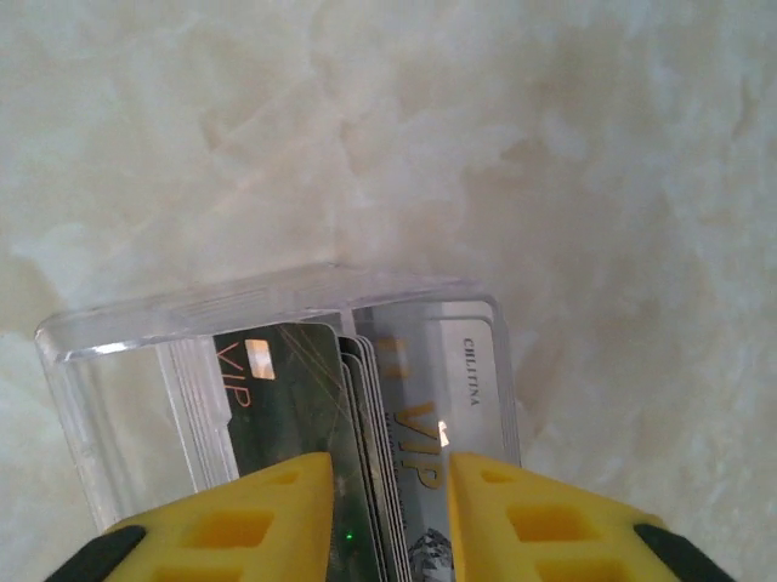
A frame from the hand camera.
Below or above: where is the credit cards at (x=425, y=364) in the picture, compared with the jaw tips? above
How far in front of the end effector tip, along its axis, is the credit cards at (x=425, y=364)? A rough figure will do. about 3 cm
